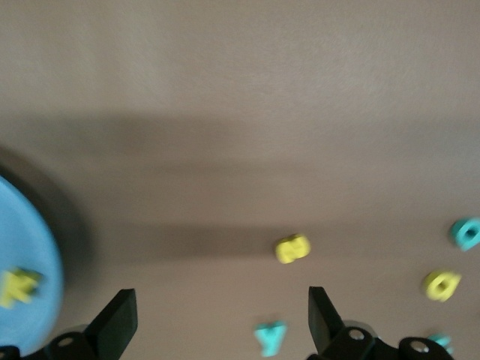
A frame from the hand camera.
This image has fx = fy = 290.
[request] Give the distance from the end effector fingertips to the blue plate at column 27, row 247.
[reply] ~17.4 cm
